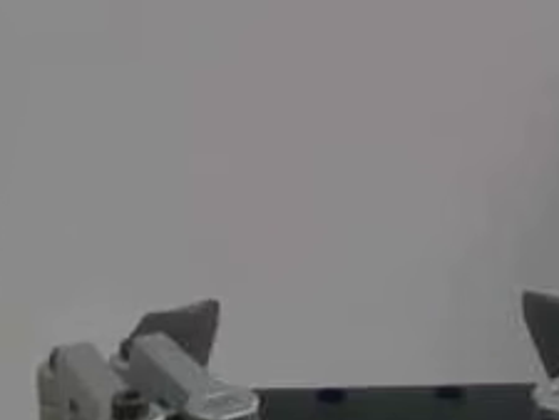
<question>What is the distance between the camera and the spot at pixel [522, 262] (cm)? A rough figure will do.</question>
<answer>67 cm.</answer>
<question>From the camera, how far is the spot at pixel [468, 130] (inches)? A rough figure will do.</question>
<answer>26 in.</answer>
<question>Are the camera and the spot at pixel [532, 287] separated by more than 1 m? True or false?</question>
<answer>False.</answer>
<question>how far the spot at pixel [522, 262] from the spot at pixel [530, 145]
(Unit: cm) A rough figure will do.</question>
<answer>10 cm.</answer>
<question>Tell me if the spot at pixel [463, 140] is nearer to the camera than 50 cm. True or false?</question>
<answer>False.</answer>
